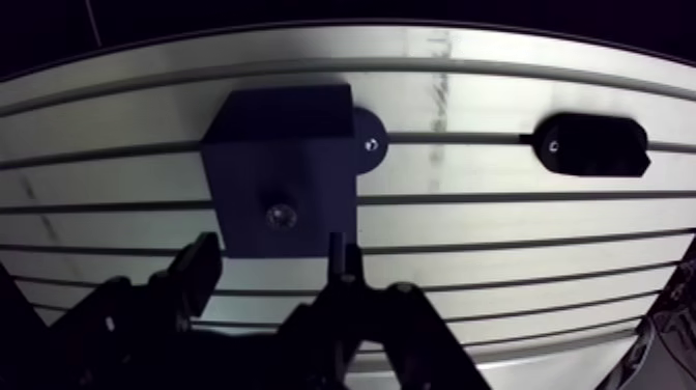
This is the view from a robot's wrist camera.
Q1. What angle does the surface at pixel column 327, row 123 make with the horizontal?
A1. 89°.

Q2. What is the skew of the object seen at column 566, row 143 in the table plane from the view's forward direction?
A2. 87°.

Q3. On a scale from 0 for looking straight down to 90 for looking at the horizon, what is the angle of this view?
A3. 36°.

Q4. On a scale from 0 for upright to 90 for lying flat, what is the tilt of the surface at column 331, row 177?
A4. 88°.

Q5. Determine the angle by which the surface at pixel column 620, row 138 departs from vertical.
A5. 23°.

